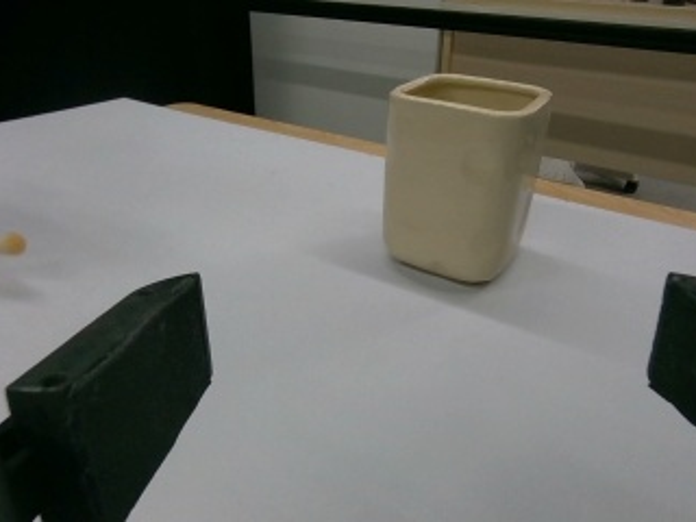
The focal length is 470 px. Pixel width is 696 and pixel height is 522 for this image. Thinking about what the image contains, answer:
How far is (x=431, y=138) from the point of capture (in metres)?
0.25

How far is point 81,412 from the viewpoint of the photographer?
6.0cm

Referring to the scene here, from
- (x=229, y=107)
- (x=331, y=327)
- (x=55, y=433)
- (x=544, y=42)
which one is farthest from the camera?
(x=229, y=107)

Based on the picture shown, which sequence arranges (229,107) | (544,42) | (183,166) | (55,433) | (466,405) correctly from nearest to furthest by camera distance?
(55,433), (466,405), (183,166), (544,42), (229,107)

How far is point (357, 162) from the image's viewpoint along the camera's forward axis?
476 millimetres

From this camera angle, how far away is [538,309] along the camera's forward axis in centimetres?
26.8

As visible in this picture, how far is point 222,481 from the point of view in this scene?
0.18 meters

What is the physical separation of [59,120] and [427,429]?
59.4 centimetres

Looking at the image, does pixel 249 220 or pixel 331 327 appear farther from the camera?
pixel 249 220

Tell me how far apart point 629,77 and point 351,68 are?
86.6cm

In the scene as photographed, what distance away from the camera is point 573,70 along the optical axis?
1237 mm

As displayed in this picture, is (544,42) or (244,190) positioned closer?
(244,190)

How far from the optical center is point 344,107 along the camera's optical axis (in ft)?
5.55

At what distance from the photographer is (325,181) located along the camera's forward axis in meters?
0.43

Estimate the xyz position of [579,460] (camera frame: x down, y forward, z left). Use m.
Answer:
(0.080, 0.182, -0.093)

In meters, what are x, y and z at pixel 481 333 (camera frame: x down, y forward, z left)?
(0.039, 0.250, -0.072)

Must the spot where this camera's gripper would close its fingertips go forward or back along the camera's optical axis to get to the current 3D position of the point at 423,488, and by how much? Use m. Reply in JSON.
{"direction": "forward", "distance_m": 0.063}

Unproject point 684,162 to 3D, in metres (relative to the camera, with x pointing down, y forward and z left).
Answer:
(-0.264, 1.182, -0.894)

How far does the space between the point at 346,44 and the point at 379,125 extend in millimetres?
284

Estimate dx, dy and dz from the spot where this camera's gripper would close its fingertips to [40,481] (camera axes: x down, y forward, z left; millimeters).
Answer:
(21, -50, 56)

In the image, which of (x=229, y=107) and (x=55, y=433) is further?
(x=229, y=107)

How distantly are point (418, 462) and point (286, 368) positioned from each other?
0.257ft

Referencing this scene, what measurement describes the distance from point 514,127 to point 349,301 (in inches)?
5.14

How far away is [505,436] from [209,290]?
183 millimetres

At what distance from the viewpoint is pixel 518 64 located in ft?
4.30

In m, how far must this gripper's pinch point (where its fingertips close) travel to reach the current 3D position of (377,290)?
0.17

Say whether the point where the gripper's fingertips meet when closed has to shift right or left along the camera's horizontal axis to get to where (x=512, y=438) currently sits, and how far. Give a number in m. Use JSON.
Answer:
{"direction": "right", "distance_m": 0.051}
